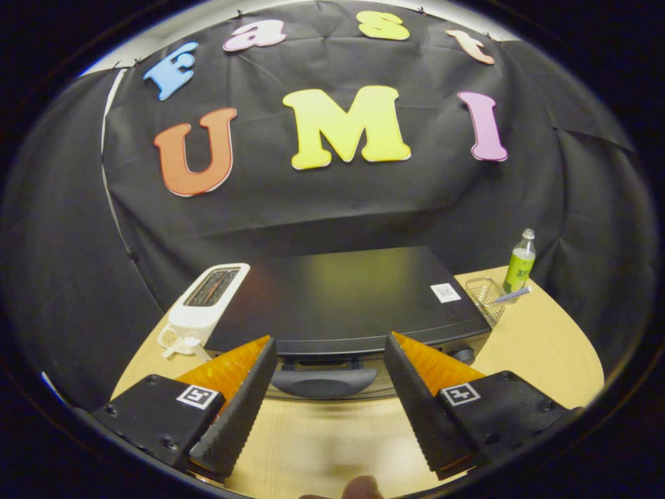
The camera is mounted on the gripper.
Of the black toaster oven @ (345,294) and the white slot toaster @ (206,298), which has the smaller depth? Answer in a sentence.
Out of the black toaster oven @ (345,294) and the white slot toaster @ (206,298), closest to the camera is the black toaster oven.

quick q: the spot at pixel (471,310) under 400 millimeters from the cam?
Yes.

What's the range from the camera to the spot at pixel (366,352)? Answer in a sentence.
From the viewpoint of this photo, the spot at pixel (366,352) is 196 millimeters away.

